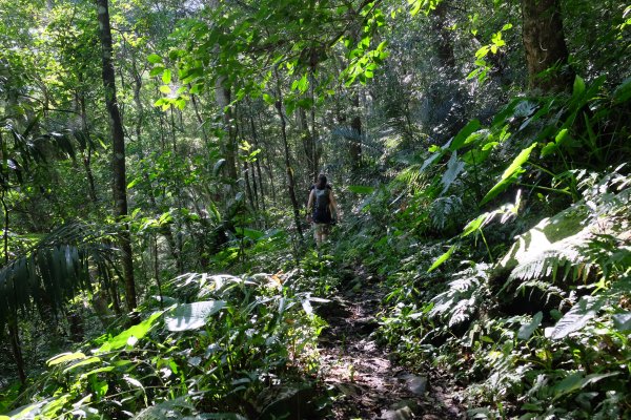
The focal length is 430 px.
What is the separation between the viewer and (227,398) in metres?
2.39

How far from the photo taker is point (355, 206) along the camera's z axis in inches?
484

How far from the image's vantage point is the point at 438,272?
13.9 feet

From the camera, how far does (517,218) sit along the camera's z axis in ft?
12.1

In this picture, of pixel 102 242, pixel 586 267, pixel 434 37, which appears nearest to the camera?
pixel 586 267

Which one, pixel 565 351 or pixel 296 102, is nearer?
pixel 565 351

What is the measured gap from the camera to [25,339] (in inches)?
328

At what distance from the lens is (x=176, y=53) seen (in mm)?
3373

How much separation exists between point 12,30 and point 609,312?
12.5 m

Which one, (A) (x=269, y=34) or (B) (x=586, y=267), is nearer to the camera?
(B) (x=586, y=267)

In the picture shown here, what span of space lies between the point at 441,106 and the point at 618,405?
9704mm

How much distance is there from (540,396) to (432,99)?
32.3 feet

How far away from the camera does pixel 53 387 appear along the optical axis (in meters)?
2.46

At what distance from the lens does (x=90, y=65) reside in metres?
7.76

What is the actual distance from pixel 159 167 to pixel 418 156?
12.4 ft

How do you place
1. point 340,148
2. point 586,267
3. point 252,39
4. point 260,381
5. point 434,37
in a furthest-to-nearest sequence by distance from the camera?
point 340,148
point 434,37
point 252,39
point 260,381
point 586,267

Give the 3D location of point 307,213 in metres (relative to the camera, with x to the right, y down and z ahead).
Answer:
(-0.16, 0.08, 8.88)

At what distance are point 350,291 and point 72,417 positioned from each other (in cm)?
420

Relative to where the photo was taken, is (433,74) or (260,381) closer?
(260,381)

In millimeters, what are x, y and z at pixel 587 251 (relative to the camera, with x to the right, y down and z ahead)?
(1250, 191, 1992)

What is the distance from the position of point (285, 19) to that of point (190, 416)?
9.53 ft

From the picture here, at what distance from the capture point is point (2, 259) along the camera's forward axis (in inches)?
174

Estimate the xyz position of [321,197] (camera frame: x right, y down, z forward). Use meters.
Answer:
(0.11, -0.23, 8.32)
